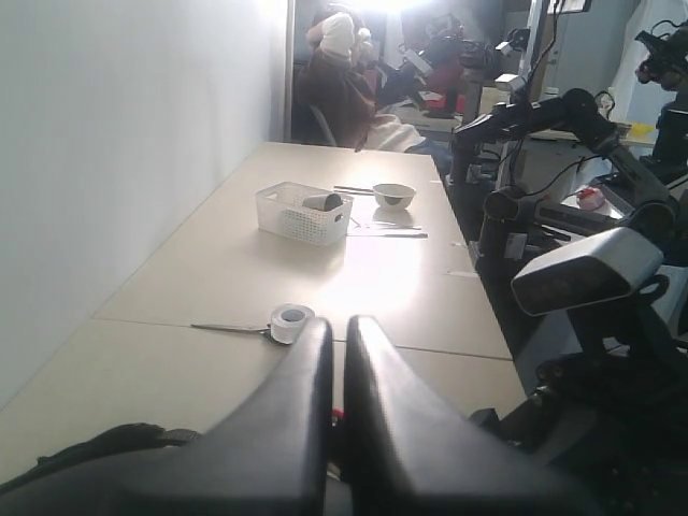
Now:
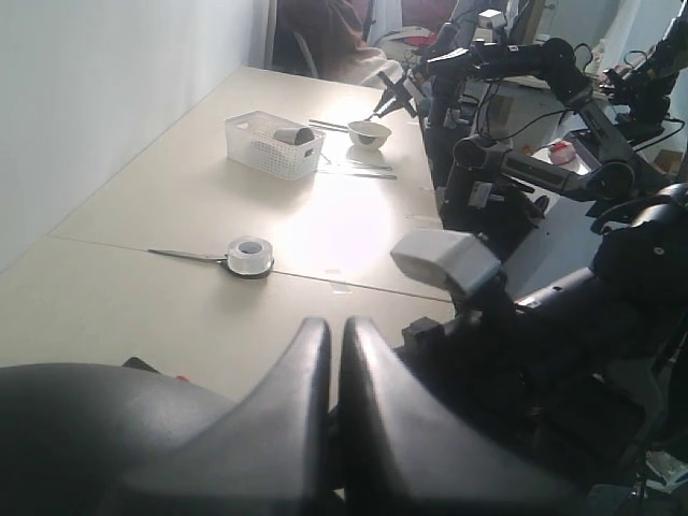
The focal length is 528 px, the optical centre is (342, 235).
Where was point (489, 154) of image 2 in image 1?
[521, 205]
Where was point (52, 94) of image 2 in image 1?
[96, 180]
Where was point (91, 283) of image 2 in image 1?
[138, 362]
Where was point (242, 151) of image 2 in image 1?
[273, 220]
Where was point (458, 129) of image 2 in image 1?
[481, 184]
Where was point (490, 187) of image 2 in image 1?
[525, 238]
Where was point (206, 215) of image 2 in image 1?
[244, 286]
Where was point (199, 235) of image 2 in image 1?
[239, 307]
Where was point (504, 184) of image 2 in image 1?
[538, 234]
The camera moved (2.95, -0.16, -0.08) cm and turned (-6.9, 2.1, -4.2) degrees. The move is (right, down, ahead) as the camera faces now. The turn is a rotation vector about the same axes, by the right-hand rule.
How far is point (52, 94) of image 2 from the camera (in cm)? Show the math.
In image 1: (96, 180)
Lens distortion: small
Corrected for the turn = (96, 180) rotated by (6.9, -2.1, 4.2) degrees = (73, 93)
Shift in x = 73 − 52 = 21 px
Pixels from centre = 73 − 342 = -269 px
Depth = (focal length × move right − pixels from centre × move ahead) ÷ shift = (528 × 2.95 − (-269) × (-0.08)) ÷ 21 = (1557.6 − 21.52) ÷ 21 = 1536.08 ÷ 21 = 73.1 cm
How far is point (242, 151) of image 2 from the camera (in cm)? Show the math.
In image 1: (273, 220)
Lens distortion: small
Corrected for the turn = (273, 220) rotated by (6.9, -2.1, 4.2) degrees = (256, 150)
Shift in x = 256 − 242 = 14 px
Pixels from centre = 256 − 342 = -86 px
Depth = (focal length × move right − pixels from centre × move ahead) ÷ shift = (528 × 2.95 − (-86) × (-0.08)) ÷ 14 = (1557.6 − 6.88) ÷ 14 = 1550.72 ÷ 14 = 110.8 cm
